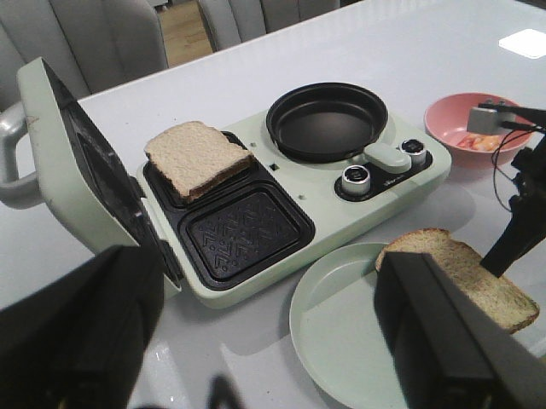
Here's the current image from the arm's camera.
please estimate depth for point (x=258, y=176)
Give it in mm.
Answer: The camera is 536 millimetres from point (x=258, y=176).
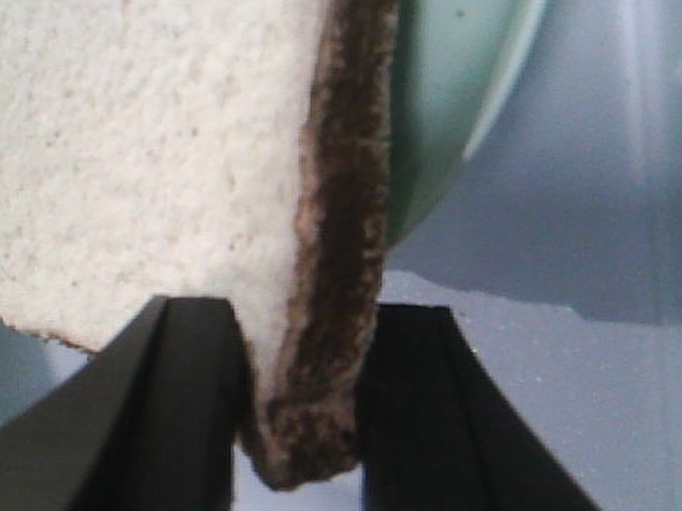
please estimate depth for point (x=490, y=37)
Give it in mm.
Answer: The camera is 122 millimetres from point (x=490, y=37).
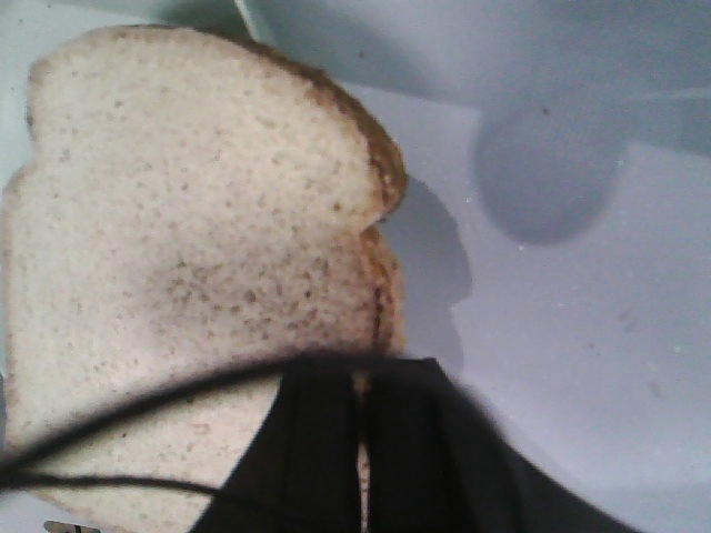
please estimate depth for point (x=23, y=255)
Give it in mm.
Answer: The camera is 142 millimetres from point (x=23, y=255).
